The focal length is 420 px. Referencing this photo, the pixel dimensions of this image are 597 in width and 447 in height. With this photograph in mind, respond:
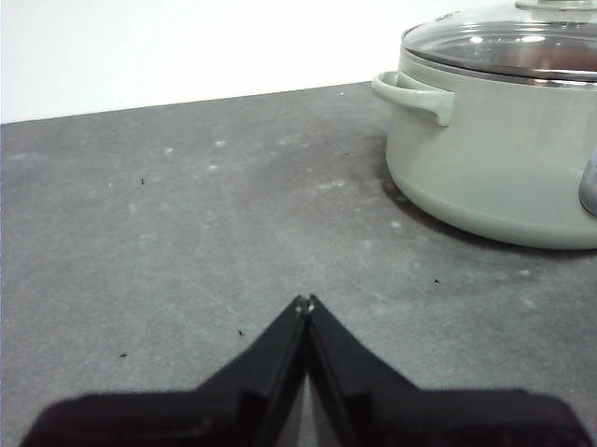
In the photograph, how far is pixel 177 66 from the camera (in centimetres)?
67.3

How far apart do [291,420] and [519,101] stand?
0.821 feet

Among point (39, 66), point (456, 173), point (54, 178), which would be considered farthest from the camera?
point (39, 66)

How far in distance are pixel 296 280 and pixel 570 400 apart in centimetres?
18.2

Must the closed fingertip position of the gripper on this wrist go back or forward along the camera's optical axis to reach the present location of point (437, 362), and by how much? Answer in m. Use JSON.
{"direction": "forward", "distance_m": 0.120}

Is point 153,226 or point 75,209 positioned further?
point 75,209

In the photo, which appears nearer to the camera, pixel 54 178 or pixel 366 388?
pixel 366 388

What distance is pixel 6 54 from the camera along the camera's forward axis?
59.5 centimetres

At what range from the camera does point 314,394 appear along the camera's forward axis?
112mm

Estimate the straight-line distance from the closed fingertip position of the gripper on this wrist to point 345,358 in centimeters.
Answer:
4.4

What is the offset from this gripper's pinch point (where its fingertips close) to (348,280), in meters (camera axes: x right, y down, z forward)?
(0.032, 0.015, 0.183)

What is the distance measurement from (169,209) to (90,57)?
372 mm

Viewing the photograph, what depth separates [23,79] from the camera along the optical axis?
2.027 feet

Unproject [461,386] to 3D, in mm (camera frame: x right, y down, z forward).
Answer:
(88, 91, 239)

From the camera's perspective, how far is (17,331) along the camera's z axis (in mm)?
282

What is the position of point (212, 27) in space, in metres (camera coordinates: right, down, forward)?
(-0.144, -0.306, 0.660)

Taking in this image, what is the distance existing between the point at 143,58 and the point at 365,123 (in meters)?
0.357

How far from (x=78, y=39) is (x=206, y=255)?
0.469 meters

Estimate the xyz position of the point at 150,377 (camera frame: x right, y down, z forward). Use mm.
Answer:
(-91, 90, 250)

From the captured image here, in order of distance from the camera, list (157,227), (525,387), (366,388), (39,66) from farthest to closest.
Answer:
(39,66) → (157,227) → (525,387) → (366,388)

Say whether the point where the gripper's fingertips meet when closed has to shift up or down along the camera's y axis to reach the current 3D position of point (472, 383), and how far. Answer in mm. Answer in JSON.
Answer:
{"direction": "down", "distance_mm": 63}

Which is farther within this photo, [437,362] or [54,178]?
[54,178]

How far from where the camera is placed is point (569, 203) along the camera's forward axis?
11.27 inches

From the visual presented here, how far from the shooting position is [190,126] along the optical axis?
597 mm

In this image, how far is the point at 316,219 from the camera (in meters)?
0.387

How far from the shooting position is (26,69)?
0.613 meters

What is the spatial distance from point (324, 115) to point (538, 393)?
47.1 cm
